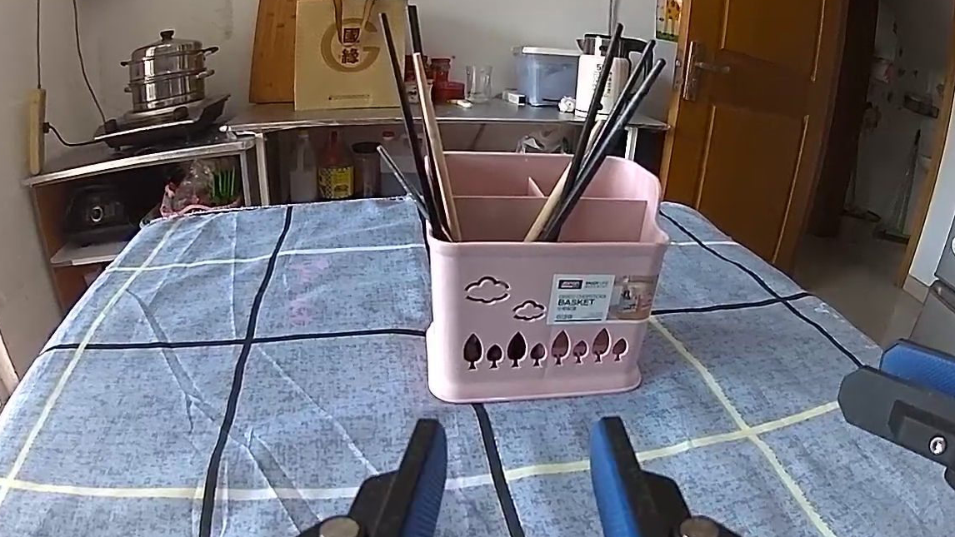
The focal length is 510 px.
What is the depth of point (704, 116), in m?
1.409
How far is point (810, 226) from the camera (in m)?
2.823
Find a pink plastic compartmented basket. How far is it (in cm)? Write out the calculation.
Position in the image: (529, 320)
Edge pixels: (431, 277), (657, 280)
Apparent size = sqrt((657 - 431)**2 + (280 - 277)**2) = 226 px
Real size ~ 13.8 cm
Distance = focal length * real size / apparent size = 510 * 13.8 / 226 = 31.1 cm
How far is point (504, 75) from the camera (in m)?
1.606
